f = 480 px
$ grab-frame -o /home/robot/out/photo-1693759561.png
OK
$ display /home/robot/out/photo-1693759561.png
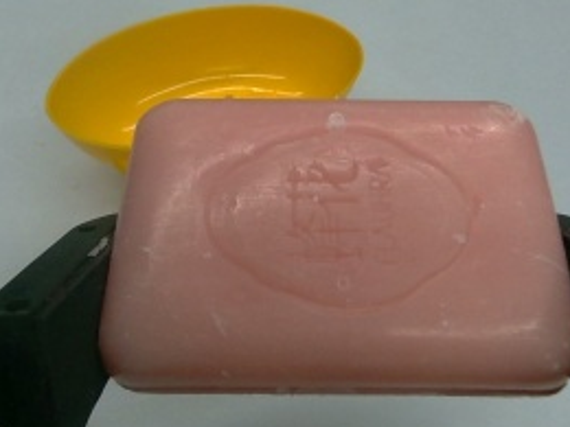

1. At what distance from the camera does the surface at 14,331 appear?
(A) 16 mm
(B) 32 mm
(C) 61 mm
(C) 61 mm
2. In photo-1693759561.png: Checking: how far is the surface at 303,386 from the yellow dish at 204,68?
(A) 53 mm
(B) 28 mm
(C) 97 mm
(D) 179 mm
(D) 179 mm
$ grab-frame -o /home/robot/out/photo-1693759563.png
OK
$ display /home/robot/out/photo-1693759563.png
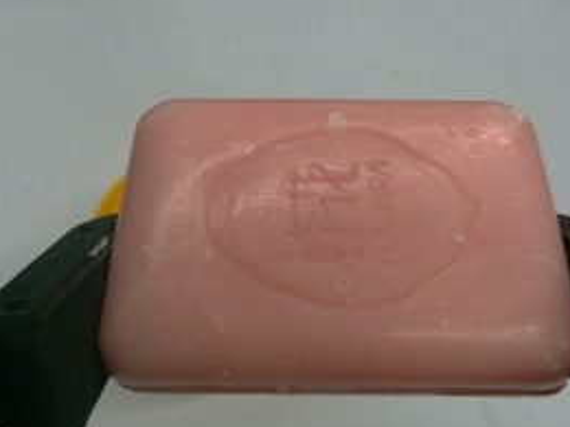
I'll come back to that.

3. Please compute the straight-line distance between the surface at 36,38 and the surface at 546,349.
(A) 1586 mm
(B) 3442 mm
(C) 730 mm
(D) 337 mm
(D) 337 mm
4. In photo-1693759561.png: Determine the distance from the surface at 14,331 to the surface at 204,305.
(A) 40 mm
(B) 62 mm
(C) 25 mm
(C) 25 mm
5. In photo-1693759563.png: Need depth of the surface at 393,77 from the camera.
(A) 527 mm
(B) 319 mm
(B) 319 mm
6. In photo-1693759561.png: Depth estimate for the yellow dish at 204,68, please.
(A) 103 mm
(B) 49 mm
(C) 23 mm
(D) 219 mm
(D) 219 mm
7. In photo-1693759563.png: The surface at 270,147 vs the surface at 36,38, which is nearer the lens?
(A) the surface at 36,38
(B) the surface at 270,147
(B) the surface at 270,147
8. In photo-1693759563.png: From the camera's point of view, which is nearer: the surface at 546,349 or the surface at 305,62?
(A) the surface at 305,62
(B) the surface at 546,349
(B) the surface at 546,349
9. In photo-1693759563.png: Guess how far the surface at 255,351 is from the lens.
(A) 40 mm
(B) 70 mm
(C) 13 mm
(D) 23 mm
(B) 70 mm
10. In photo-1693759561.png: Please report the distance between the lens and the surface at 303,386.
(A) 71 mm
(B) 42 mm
(A) 71 mm
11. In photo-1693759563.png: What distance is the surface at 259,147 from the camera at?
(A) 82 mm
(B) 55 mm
(A) 82 mm
